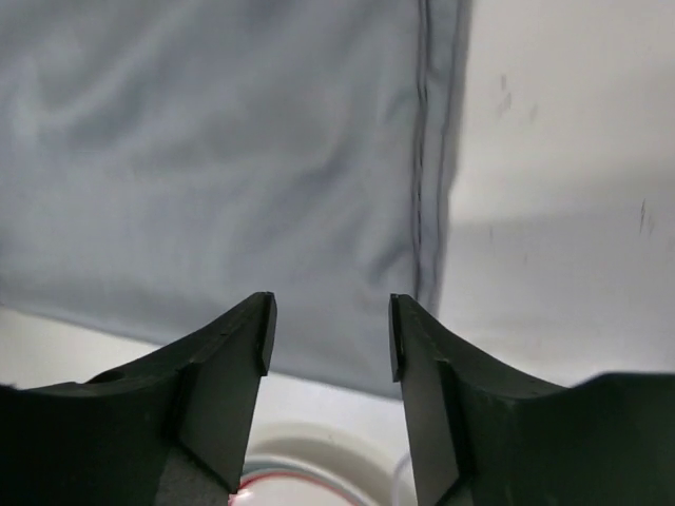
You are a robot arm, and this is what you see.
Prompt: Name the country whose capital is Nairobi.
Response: Nairobi is the capital of Kenya.

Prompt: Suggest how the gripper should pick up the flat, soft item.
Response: Pinch it gently near an edge

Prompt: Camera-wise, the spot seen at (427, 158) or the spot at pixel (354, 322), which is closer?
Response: spot seen at (427, 158)

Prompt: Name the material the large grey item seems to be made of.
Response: Fabric

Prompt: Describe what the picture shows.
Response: Two dark gripper fingers hover over a grey cloth lying on a white surface, with part of a round, red-rimmed object at the bottom edge.

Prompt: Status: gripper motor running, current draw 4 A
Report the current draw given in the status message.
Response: 4 A

